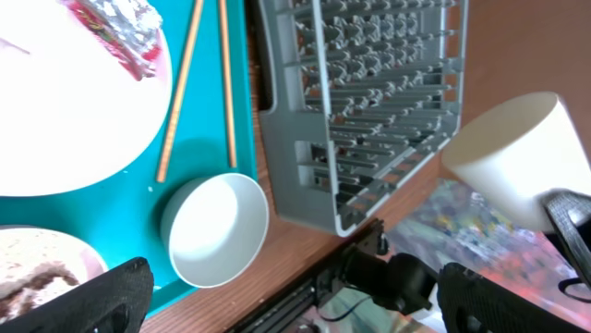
Relative to my fingertips, how far to the side is the white bowl at <214, 225>? I need it in cm. Roughly is fine.
Left: 10 centimetres
How much space is there between your fingertips and the teal tray at <107, 213>? I need it in cm. Roughly is fine.
24 centimetres
Tool tip moves 40 centimetres along its heading. Still short of the white bowl at <214, 225> afterwards?
No
